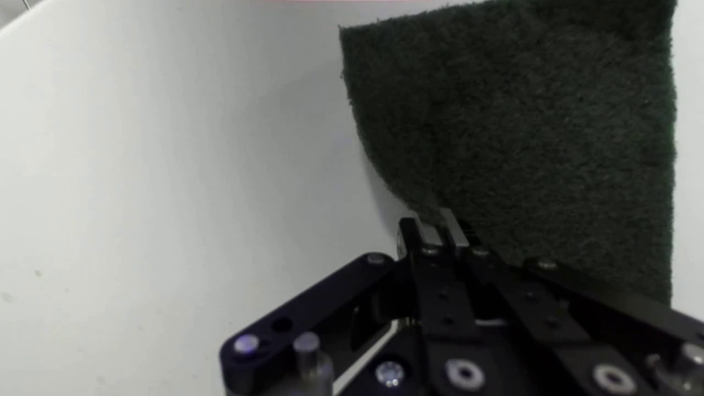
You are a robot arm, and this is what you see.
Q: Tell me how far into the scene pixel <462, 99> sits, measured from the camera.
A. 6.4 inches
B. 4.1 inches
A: A
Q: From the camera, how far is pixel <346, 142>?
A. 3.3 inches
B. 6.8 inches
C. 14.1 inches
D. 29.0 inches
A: B
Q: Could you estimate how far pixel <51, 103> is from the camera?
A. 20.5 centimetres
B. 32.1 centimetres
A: A
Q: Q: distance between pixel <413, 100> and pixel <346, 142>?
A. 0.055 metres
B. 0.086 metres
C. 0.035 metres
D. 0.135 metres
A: C
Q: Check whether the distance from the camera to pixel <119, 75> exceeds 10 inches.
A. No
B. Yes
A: A
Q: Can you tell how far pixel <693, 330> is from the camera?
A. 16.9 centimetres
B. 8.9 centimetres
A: B
